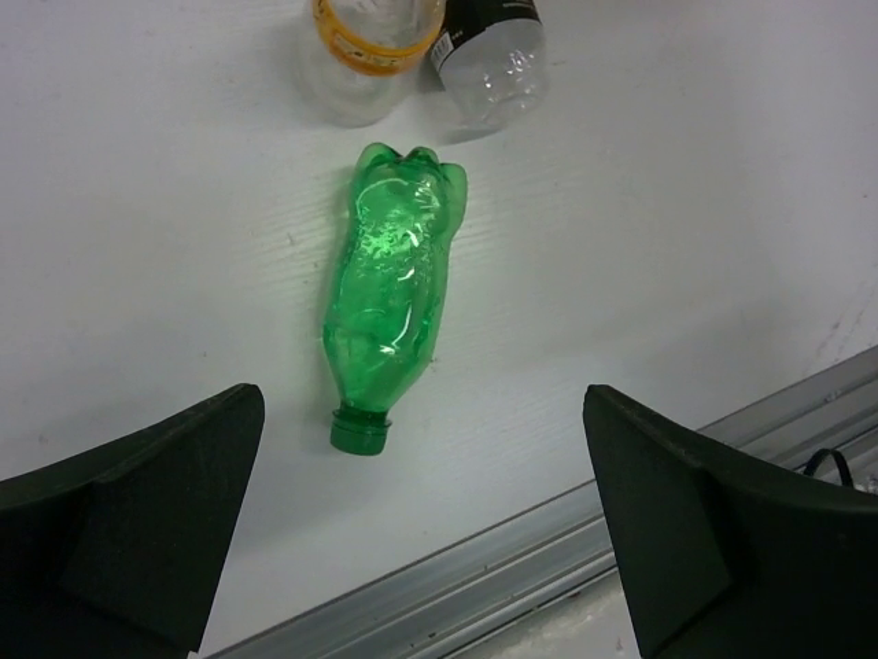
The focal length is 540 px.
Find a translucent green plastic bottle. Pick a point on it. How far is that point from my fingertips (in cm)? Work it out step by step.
Where the fingertips would meet: pixel (421, 396), depth ≈ 14.9 cm
Translucent green plastic bottle: pixel (382, 319), depth ≈ 26.7 cm
Ahead = object depth − fingertip depth = 26.7 − 14.9 = 11.8 cm
Right of the fingertips ≈ -2.4 cm
Down from the fingertips ≈ -2.5 cm
Total distance = √(ahead² + right² + down²) = √(11.8² + (-2.4)² + (-2.5)²) = 12.3 cm
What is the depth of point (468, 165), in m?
0.321
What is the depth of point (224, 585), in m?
0.294
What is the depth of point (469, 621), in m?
0.345
